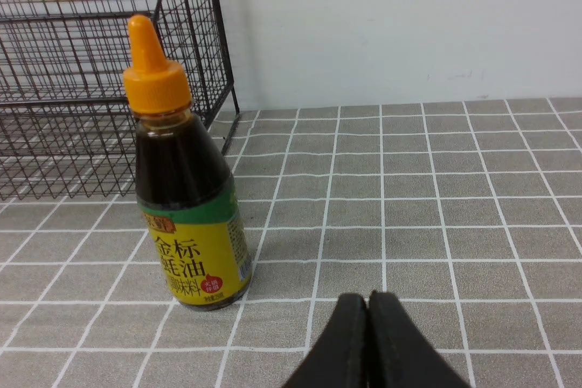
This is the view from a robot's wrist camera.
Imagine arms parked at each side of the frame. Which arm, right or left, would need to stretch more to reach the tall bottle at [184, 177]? right
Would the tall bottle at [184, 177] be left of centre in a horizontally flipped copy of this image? no
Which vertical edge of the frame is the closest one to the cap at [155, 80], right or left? left
